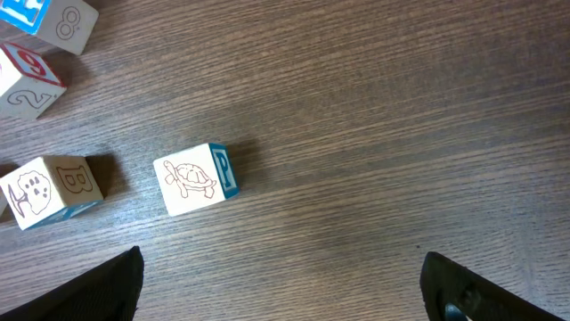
| sideways move to the cream cube located at (50, 188) (inches; count right as positive) | -5 |
| gripper-frame offset to the red-numbered cube located at (32, 87) (inches; count right and down and forward as positive) | (-6, -2, +4) |
| gripper translation to the turtle cube located at (194, 170) (inches; count right and down and forward as positive) | (-2, +0, +2) |
